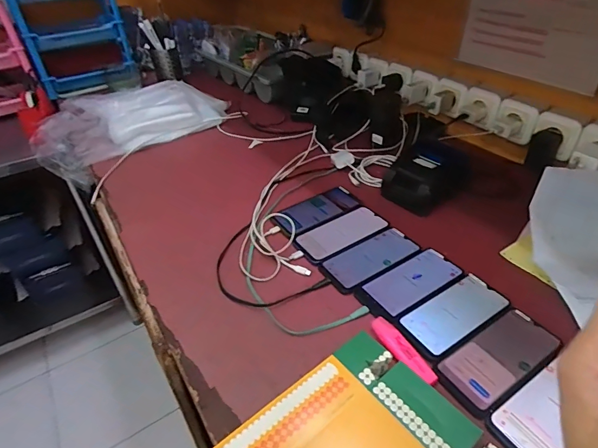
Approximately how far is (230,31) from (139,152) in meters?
0.580

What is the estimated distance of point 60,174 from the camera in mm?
1076

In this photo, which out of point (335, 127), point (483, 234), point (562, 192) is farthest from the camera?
point (335, 127)

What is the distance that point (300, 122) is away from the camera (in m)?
1.049

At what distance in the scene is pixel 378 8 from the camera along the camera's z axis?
39.87 inches

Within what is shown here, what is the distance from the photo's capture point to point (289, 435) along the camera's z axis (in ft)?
1.339

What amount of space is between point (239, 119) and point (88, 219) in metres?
0.594

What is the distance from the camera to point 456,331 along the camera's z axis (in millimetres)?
513

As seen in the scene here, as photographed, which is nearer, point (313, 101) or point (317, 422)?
point (317, 422)

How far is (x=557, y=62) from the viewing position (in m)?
0.730

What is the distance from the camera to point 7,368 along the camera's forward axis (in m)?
1.426

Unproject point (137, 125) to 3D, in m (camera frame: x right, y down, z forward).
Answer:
(-0.426, -0.262, 1.039)

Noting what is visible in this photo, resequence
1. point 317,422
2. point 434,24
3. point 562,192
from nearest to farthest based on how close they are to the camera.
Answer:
point 317,422
point 562,192
point 434,24

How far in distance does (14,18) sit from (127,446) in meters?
1.295

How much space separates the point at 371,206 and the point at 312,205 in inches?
4.55

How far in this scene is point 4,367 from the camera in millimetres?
1421

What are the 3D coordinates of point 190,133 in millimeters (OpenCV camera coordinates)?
(-292, -245, 1054)

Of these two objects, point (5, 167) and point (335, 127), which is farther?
point (5, 167)

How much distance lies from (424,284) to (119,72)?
1364 millimetres

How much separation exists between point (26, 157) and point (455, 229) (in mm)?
1167

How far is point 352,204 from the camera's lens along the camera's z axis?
2.483 ft

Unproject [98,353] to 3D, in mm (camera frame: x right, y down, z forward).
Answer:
(-737, 476, 1472)

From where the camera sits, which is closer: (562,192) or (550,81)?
(562,192)
